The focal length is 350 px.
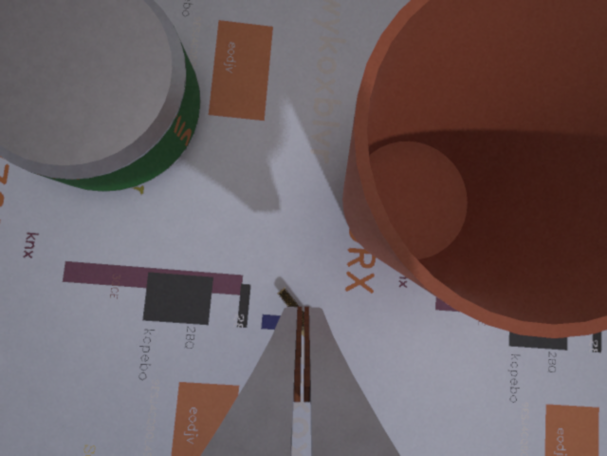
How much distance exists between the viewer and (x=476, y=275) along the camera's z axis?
12.5 centimetres

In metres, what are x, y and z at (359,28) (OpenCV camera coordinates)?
(0.029, -0.101, 0.179)

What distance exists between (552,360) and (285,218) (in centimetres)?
14.8

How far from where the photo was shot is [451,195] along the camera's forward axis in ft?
0.56

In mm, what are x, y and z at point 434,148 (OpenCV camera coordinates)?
(64, -39, 172)

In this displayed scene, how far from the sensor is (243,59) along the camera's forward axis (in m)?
0.17

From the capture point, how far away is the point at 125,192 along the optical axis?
0.540ft

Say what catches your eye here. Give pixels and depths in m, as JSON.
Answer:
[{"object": "cup", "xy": [488, 160], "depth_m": 0.152}, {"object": "can", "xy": [94, 91], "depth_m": 0.133}]

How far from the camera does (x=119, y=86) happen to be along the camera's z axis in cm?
13.3

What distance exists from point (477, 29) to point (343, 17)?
0.311ft

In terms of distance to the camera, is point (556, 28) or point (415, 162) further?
point (415, 162)

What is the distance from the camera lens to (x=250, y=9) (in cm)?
17.6

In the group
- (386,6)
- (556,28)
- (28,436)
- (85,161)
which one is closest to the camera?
(556,28)

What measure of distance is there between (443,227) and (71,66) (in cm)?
17.1

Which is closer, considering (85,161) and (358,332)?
(85,161)

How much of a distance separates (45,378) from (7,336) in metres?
0.03

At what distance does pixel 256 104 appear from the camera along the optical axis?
0.17 meters

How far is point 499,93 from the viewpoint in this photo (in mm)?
127
